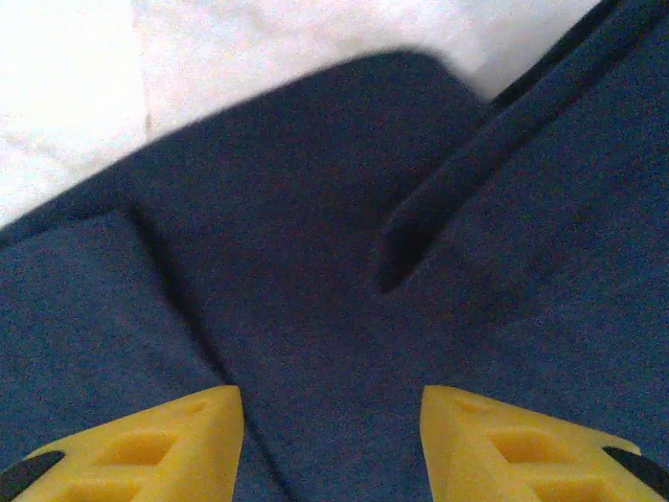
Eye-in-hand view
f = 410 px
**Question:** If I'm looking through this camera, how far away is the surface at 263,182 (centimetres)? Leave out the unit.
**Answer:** 10.1

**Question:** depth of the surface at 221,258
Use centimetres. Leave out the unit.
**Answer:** 10.8

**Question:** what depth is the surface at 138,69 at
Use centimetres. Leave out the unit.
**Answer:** 9.5

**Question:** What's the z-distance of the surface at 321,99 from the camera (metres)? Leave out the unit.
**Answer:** 0.093

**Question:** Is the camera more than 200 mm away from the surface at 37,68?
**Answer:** no

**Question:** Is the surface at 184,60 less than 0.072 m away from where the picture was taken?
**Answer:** no

